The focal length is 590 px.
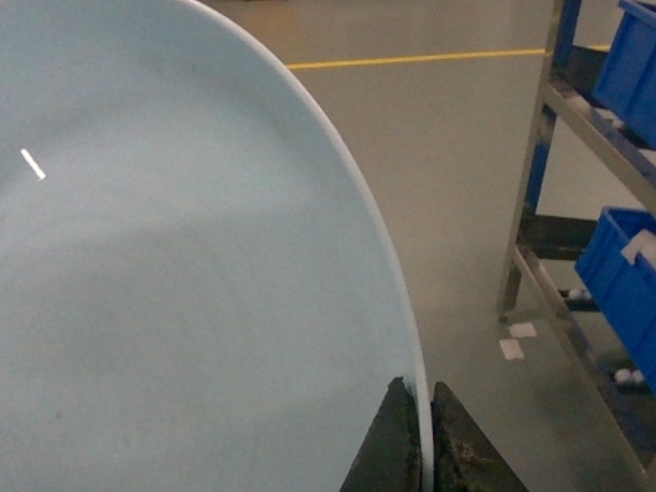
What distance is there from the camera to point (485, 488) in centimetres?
7.2

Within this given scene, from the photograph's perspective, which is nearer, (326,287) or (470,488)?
(470,488)

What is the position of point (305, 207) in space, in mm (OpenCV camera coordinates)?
(-4, -7, 109)

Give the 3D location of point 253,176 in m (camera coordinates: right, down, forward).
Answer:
(-0.015, -0.014, 0.119)

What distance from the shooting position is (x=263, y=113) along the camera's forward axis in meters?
0.112

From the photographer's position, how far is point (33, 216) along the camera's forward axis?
0.151 m

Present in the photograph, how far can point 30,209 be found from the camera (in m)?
0.152

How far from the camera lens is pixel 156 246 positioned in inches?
5.19

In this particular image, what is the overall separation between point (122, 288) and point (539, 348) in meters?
1.498

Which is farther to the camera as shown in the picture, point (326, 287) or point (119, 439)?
point (119, 439)

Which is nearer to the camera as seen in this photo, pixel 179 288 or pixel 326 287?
pixel 326 287

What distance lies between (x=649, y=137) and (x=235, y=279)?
3.223 ft

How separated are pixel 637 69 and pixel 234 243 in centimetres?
103.9

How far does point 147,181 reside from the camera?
135 millimetres

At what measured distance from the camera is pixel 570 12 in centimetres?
107.2

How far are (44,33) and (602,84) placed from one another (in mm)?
1112

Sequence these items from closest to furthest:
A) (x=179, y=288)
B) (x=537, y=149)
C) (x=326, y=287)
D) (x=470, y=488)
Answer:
(x=470, y=488)
(x=326, y=287)
(x=179, y=288)
(x=537, y=149)

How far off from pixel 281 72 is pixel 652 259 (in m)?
1.161

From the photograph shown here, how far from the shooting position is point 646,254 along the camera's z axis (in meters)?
1.085

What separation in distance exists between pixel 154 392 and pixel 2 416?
0.046 m

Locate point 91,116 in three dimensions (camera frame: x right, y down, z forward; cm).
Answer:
(-5.5, -3.0, 14.2)

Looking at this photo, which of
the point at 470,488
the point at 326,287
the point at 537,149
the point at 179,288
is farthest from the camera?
the point at 537,149

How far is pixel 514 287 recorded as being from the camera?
148.4 cm
